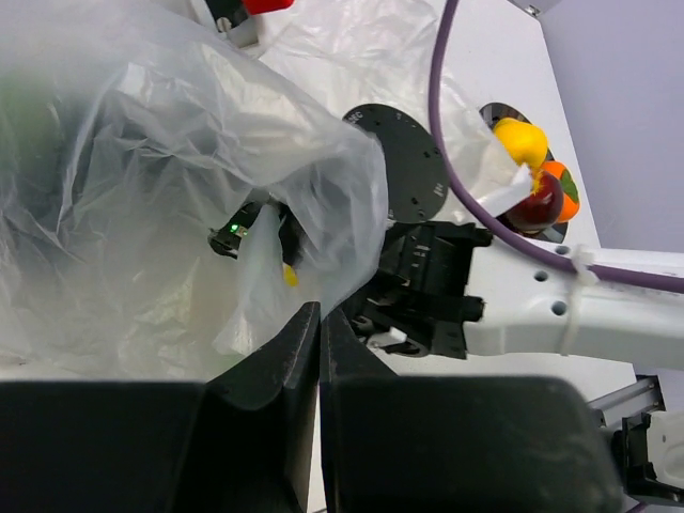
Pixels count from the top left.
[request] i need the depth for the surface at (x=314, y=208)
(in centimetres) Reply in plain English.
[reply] Around 17.3 cm.
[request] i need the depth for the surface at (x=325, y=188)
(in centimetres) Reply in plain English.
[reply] Around 16.4 cm.
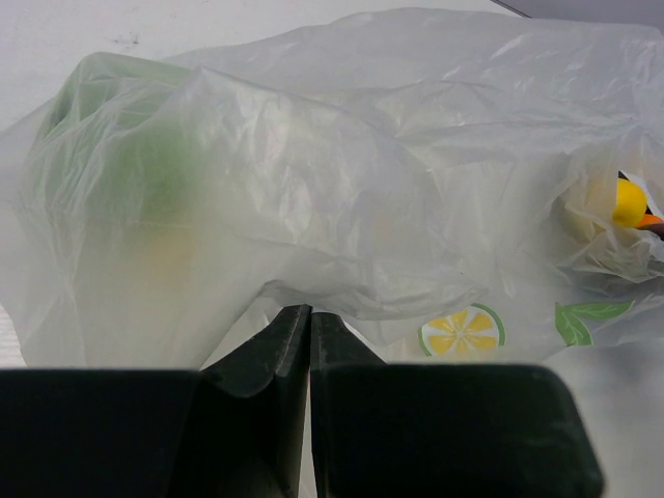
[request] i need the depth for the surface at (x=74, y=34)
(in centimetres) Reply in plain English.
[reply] Around 30.1 cm.
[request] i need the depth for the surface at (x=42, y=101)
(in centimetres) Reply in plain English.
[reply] Around 27.3 cm.
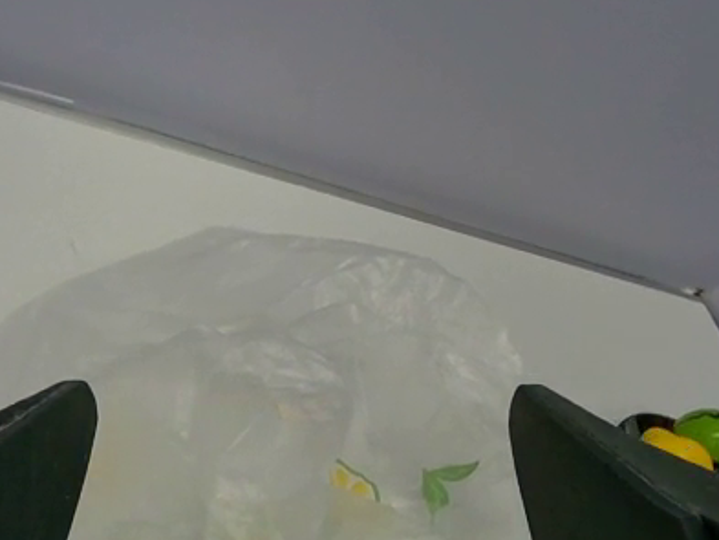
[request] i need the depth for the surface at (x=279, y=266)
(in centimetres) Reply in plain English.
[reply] Around 73.1 cm.
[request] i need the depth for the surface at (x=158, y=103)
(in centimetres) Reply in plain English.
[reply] Around 79.8 cm.
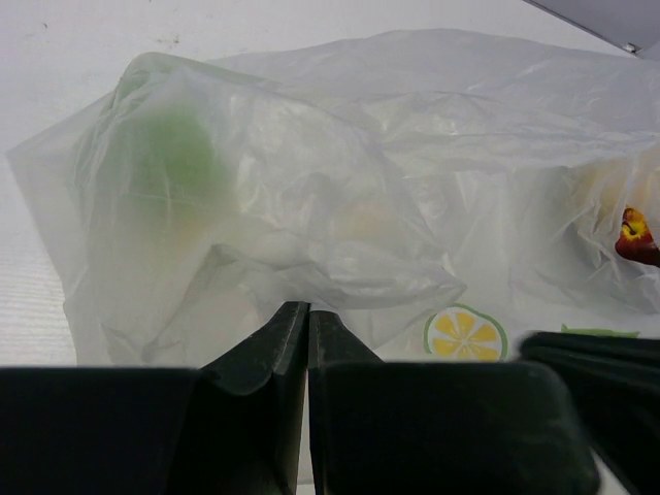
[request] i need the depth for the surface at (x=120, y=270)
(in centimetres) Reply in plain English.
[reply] Around 27.4 cm.
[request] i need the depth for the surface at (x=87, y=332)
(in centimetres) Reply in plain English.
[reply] Around 25.4 cm.
